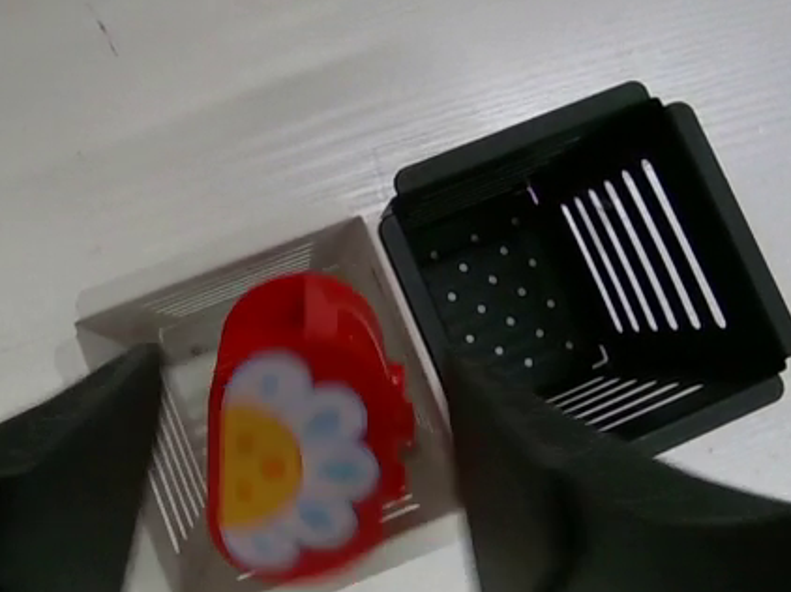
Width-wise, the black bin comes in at 9 cm.
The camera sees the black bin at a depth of 27 cm.
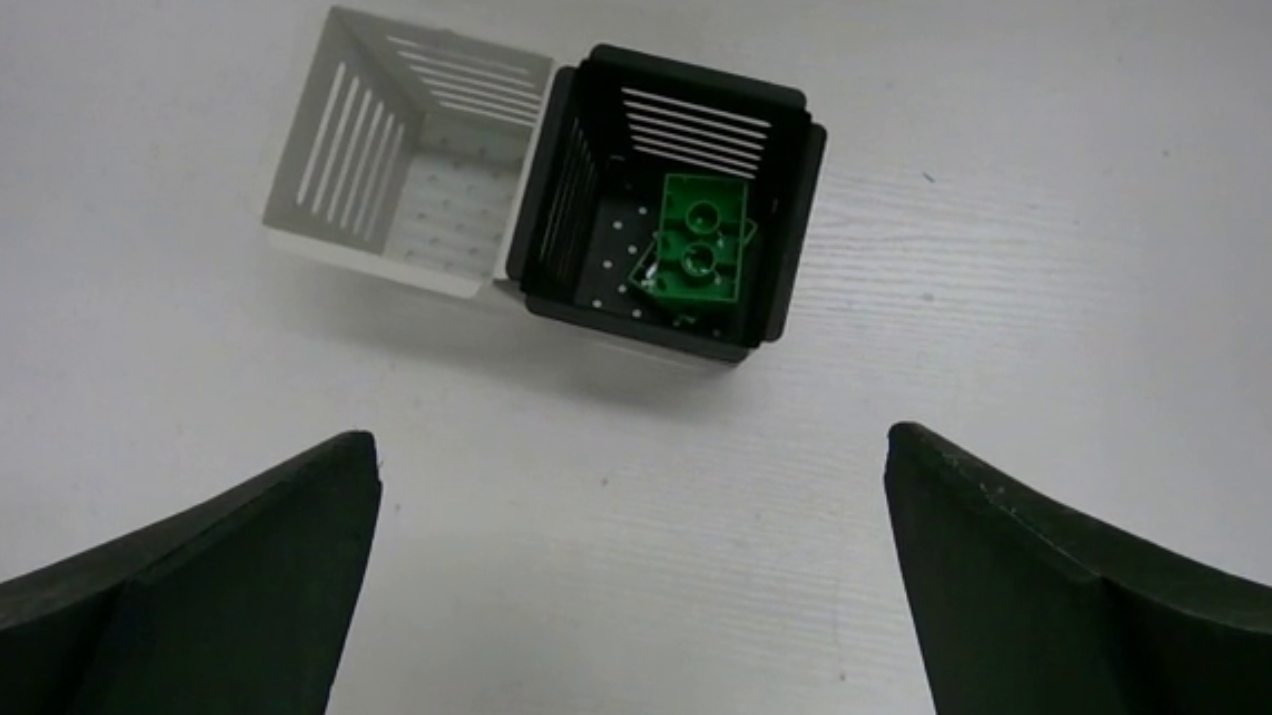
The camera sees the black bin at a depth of 31 cm.
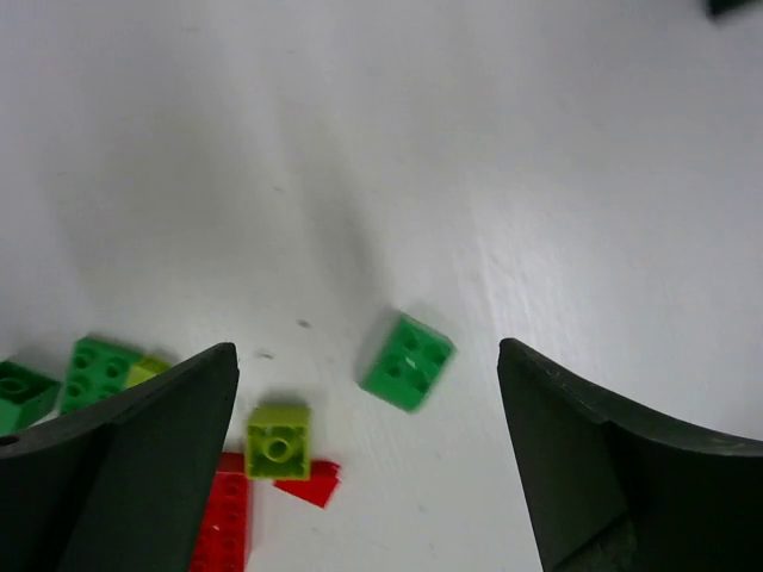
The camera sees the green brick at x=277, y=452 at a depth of 24 cm.
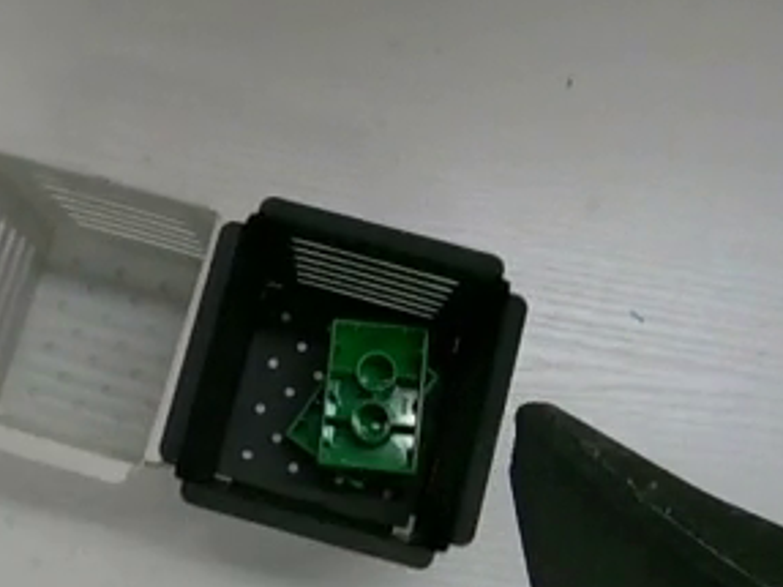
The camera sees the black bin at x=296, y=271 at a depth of 35 cm.
